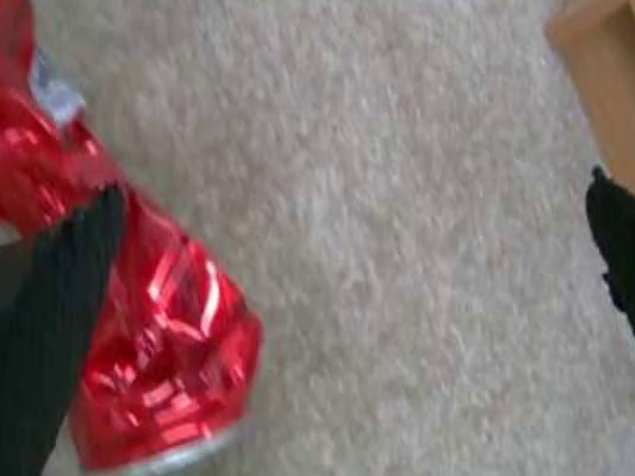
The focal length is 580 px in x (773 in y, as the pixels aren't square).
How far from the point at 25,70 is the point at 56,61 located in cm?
3.4

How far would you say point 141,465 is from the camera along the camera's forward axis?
152 millimetres

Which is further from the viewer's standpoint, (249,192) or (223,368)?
(249,192)

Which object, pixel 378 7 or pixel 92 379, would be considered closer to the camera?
pixel 92 379

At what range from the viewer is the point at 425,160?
12.40 inches

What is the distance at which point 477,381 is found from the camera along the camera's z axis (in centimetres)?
30.6

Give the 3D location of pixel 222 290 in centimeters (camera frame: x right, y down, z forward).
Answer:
(-2.8, 1.2, 17.0)

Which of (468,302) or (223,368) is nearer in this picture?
(223,368)

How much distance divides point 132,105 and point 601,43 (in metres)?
0.35

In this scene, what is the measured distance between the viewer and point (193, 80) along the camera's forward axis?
23.3 centimetres

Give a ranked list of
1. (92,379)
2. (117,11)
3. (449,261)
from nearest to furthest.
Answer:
(92,379), (117,11), (449,261)

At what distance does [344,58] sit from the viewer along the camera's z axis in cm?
29.1

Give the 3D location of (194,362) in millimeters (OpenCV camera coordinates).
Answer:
(-34, 26, 161)

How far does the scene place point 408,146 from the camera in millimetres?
308

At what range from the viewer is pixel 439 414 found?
11.16 inches

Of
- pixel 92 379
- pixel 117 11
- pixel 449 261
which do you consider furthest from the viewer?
pixel 449 261

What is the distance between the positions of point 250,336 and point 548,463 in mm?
228

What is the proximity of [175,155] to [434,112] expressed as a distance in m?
0.16

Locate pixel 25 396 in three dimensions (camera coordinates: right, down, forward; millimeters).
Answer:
(-43, 18, 86)

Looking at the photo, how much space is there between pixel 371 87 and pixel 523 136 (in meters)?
0.14

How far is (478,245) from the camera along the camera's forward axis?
328mm

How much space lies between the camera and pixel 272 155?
0.824 ft

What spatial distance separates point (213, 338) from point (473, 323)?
0.19m
